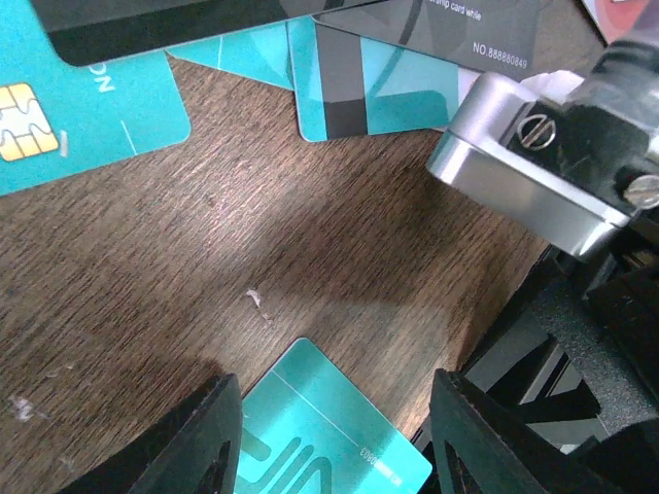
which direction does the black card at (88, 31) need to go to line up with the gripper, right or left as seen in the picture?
Right

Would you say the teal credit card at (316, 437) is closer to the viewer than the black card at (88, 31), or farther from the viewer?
Farther

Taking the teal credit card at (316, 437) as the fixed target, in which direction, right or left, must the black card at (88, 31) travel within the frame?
Right

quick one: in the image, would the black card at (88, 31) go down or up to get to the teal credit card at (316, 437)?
Down

